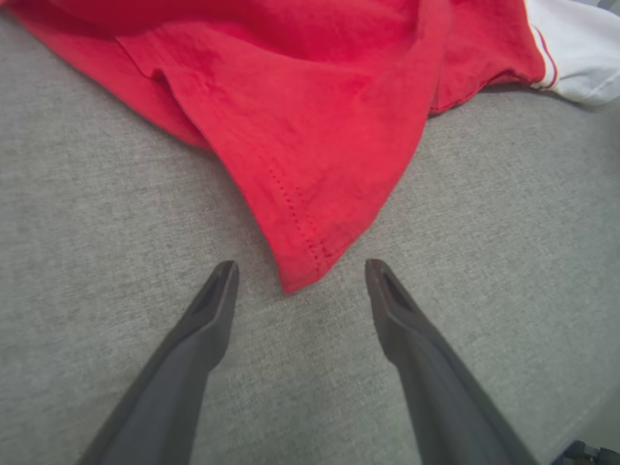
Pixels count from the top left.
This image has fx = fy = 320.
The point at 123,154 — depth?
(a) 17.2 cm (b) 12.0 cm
b
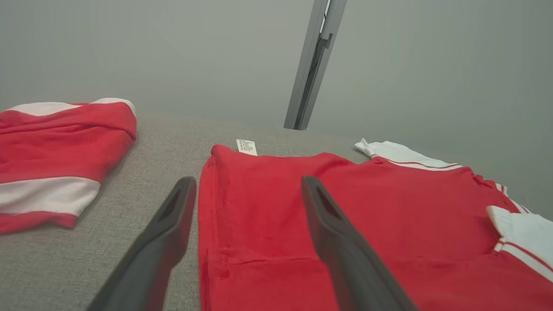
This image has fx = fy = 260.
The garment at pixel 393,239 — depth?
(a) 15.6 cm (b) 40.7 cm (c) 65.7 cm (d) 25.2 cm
d
